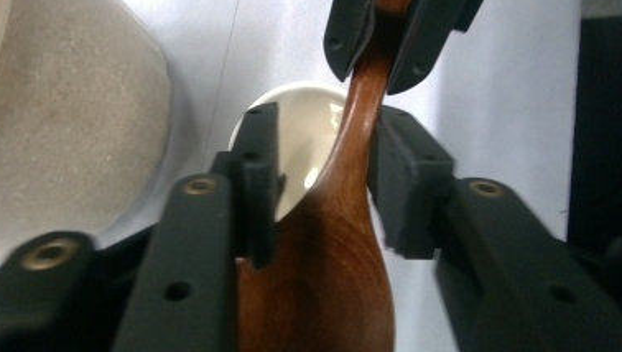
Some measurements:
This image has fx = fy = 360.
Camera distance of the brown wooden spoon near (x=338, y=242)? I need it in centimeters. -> 10.1 cm
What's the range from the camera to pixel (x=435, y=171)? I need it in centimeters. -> 7.8 cm
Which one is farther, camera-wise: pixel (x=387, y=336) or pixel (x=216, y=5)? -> Pixel (x=216, y=5)
